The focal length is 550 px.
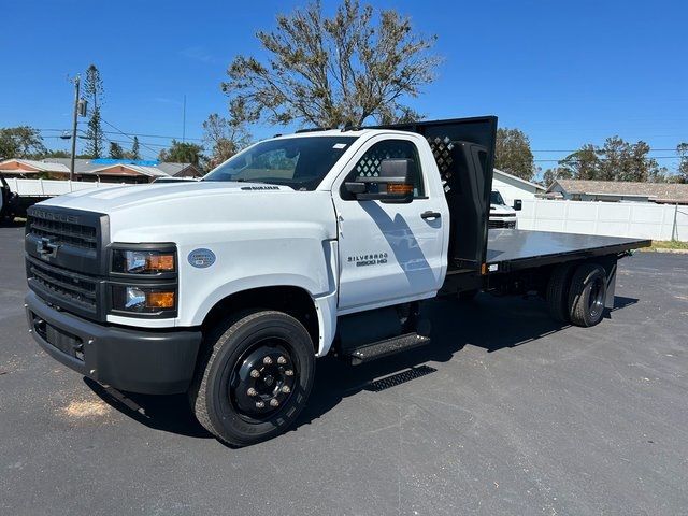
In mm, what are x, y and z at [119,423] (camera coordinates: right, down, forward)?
(-1637, 1206, 4012)

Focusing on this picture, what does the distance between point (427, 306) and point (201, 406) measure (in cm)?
527

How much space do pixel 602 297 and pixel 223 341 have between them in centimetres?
615

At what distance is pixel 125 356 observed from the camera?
128 inches

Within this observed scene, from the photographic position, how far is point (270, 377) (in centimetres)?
379

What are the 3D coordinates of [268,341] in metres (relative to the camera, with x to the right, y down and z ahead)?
(-0.52, 0.57, 3.79)

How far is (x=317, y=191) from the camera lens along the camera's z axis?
404 centimetres

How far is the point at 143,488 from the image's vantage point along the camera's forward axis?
3.19m

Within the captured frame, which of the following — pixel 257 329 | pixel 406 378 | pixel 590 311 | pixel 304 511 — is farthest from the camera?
pixel 590 311

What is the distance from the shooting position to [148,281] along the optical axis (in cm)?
316

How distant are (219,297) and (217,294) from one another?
0.03 metres

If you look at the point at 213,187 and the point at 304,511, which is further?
the point at 213,187

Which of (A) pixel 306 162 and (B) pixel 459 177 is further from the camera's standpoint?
(B) pixel 459 177

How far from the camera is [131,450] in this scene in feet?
11.9

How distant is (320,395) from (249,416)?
3.42ft

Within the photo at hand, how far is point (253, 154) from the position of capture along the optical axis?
5133mm

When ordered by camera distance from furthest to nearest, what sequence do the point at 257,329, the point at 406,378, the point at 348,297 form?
the point at 406,378, the point at 348,297, the point at 257,329

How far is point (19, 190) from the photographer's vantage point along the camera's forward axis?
33.2m

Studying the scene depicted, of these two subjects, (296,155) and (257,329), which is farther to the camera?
(296,155)

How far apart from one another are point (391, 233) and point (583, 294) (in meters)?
4.11

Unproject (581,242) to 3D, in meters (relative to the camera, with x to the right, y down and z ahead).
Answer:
(3.41, -0.22, 7.91)

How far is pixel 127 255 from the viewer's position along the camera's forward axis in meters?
3.16

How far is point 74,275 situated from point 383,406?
8.31ft
